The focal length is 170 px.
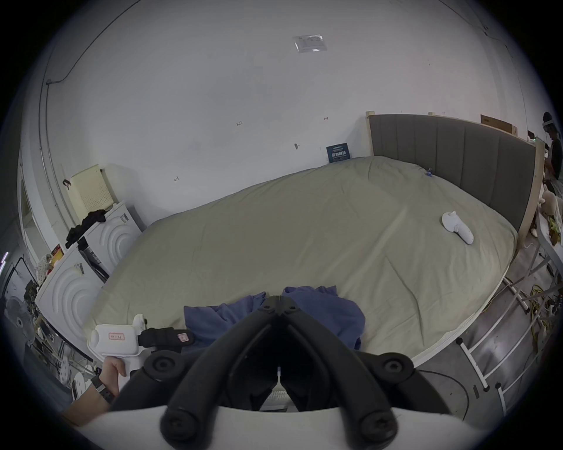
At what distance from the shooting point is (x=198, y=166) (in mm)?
1122

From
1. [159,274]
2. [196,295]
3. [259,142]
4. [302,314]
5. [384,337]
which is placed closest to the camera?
[302,314]

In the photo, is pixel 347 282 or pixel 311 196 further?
pixel 311 196

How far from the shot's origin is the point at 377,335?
0.738 ft

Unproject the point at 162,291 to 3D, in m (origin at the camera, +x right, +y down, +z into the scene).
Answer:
(-0.427, 0.237, 0.465)

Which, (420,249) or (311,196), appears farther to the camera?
(311,196)

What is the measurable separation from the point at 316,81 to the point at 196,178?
115.5cm

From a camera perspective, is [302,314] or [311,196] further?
[311,196]

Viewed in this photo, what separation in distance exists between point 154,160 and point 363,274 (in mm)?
1563

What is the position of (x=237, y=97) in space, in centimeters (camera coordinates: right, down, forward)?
(-30.4, -87.5, 90.1)

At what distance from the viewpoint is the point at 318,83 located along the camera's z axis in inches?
34.53

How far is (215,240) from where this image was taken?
64.9 cm

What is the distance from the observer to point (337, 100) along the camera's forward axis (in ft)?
3.10

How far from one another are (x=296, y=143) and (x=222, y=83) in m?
0.70

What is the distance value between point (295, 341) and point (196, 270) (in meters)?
0.55

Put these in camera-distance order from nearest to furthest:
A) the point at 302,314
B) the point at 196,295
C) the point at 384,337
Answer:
1. the point at 302,314
2. the point at 384,337
3. the point at 196,295

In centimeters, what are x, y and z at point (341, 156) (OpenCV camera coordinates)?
(46.1, -53.2, 116.6)

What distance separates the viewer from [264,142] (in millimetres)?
1088

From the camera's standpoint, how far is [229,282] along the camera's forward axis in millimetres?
440

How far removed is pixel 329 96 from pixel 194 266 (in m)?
1.31

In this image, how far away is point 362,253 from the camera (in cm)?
39.4

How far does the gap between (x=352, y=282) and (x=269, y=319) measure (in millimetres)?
314

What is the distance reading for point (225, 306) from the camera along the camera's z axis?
0.34m
